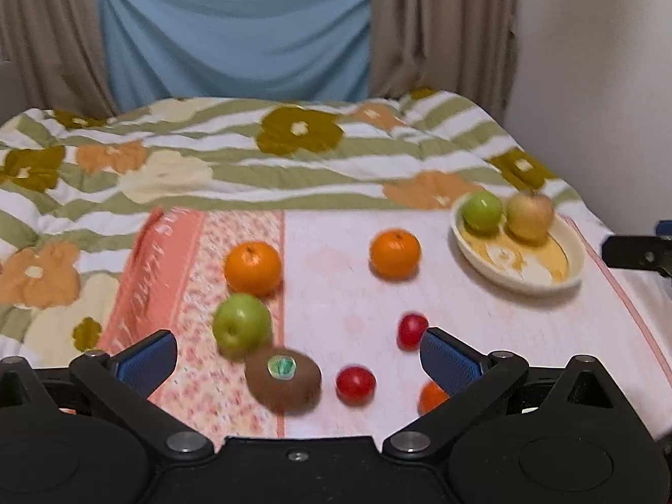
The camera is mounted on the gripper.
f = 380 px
1. If the photo were flipped upside down, which of the kiwi @ x=283, y=378 or the green fruit @ x=481, y=213 would end up nearer the top edge?
(1) the kiwi (2) the green fruit
1
2. Suppose a sheet of paper hides the photo's left half. Would most of the green fruit @ x=481, y=213 be hidden?
(1) yes (2) no
2
3. If you scatter-plot the objects' pixel coordinates on matplotlib's default y-up axes without inverting them, which of the green fruit @ x=481, y=213 or the apple @ x=241, y=325 is plotted lower?
(1) the green fruit (2) the apple
1
4. If the picture were rotated 90 degrees to the left, would the green fruit @ x=481, y=213 sit above or below the apple @ x=241, y=325?
(1) below (2) above
2
